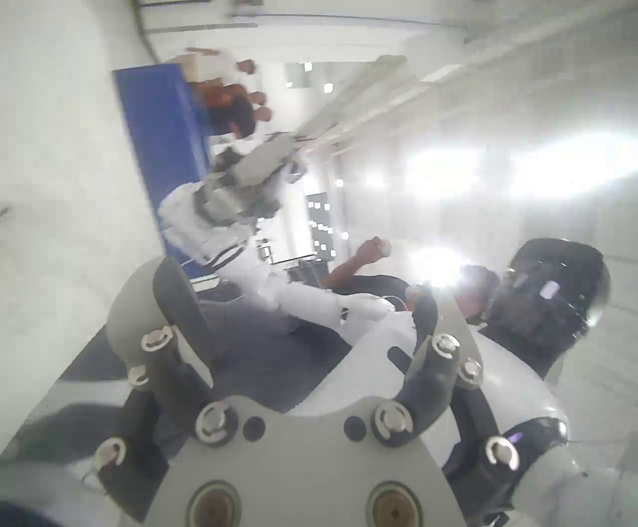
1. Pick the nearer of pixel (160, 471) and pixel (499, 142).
pixel (160, 471)
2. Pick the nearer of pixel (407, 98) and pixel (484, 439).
pixel (484, 439)
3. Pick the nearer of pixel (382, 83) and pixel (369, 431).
pixel (369, 431)
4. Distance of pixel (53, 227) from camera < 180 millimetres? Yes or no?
no
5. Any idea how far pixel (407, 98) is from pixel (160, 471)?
6144 millimetres
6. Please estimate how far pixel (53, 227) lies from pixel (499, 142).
5040 millimetres
